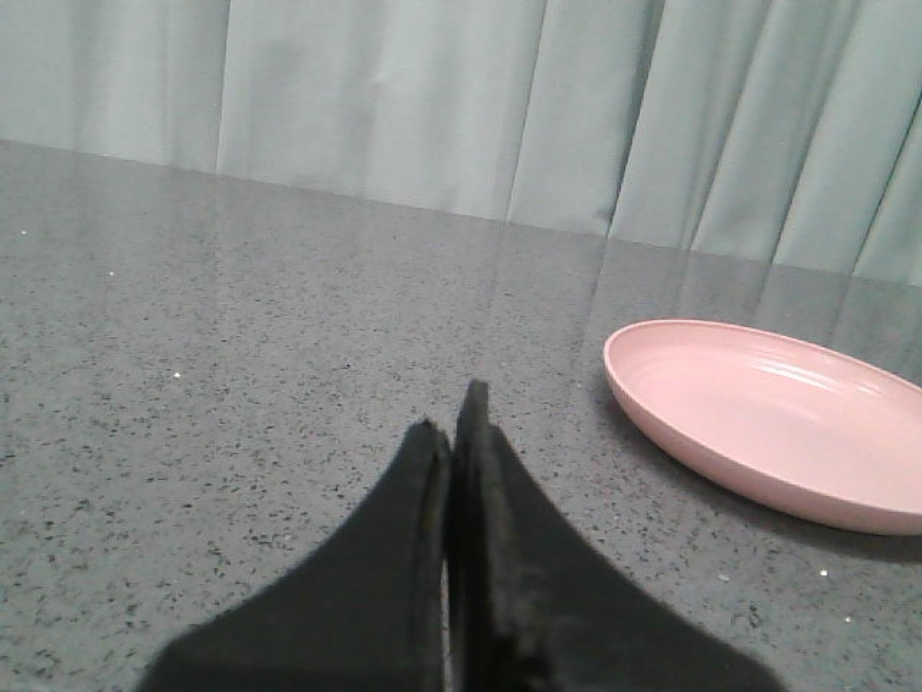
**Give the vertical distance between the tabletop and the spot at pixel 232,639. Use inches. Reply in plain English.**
It's 4.7 inches up.

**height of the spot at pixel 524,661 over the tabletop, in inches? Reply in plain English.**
Its height is 4.7 inches.

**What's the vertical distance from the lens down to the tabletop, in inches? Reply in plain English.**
The camera is at 6.5 inches.

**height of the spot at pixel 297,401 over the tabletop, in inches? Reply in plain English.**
It's 0.0 inches up.

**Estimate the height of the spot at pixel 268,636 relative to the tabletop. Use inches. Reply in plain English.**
Its height is 4.7 inches.

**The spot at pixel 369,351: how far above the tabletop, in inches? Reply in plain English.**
Its height is 0.0 inches.

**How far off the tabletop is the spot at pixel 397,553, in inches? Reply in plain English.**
Its height is 4.5 inches.

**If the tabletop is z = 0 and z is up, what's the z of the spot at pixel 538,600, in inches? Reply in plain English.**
Its height is 4.7 inches.

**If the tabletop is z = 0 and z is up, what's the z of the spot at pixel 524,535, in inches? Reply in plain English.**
It's 4.6 inches up.

